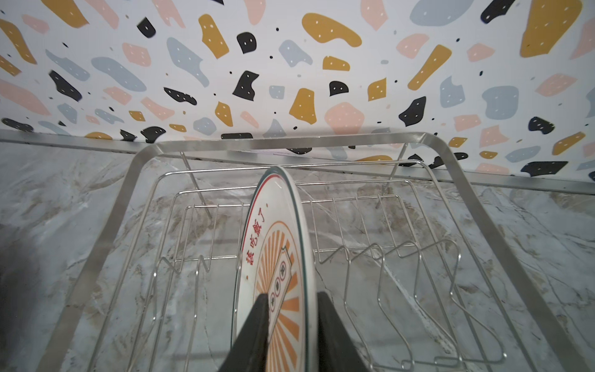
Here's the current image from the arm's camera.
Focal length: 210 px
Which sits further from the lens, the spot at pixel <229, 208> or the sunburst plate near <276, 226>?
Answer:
spot at pixel <229, 208>
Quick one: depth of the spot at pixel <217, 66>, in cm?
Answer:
26.2
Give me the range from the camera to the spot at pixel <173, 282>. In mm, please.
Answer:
240
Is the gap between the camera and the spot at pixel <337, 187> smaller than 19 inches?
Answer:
Yes.
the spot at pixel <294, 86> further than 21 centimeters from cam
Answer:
Yes.
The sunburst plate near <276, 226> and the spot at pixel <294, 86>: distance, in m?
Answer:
0.194
